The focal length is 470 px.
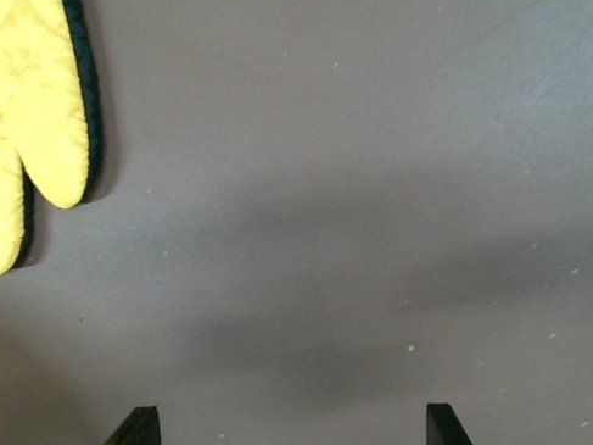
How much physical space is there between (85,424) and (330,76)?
0.885 ft

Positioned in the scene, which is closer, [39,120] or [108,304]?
[39,120]

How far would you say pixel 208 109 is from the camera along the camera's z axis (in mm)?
258

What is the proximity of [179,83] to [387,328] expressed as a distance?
17.3cm

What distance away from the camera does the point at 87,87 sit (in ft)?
0.875

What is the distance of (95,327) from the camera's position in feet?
0.980

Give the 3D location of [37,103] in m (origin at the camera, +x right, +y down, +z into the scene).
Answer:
(-0.141, -0.065, 0.268)

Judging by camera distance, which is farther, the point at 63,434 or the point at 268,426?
the point at 63,434

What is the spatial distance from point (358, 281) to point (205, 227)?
91mm

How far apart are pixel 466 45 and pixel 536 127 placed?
0.165 feet

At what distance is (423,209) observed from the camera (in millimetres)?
234

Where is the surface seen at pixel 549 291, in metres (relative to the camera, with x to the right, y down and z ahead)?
(0.125, 0.034, 0.223)

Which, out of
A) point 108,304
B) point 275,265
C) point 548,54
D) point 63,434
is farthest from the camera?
point 63,434

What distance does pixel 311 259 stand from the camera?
254 millimetres

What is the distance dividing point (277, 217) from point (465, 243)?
9.9 cm

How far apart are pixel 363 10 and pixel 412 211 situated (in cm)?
10.0

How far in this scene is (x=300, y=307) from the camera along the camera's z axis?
0.260m

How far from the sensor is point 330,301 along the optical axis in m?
0.254

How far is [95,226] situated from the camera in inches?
11.34

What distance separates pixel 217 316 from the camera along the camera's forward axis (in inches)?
10.80

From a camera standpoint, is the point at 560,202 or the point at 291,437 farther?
the point at 291,437

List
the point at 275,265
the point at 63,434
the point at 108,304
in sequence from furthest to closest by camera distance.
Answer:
the point at 63,434 > the point at 108,304 > the point at 275,265

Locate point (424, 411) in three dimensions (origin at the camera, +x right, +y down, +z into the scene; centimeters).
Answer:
(7.0, 10.3, 24.8)
